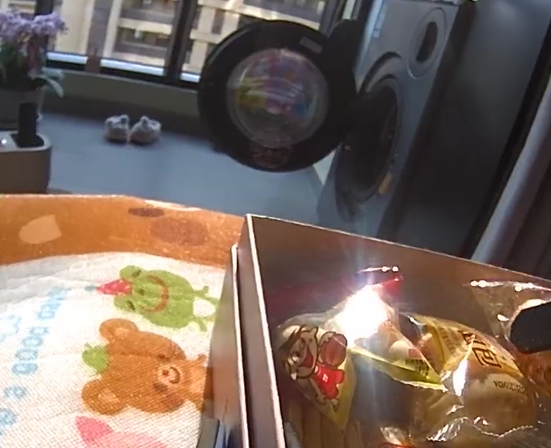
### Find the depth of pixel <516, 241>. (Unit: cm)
approximately 80.7 cm

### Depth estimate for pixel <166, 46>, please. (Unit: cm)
approximately 244.1 cm

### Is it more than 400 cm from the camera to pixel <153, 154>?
no

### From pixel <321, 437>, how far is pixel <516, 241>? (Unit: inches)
approximately 29.4 in

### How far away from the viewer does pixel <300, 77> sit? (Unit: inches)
approximately 65.8 in

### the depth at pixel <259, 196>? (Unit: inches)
approximately 75.3 in

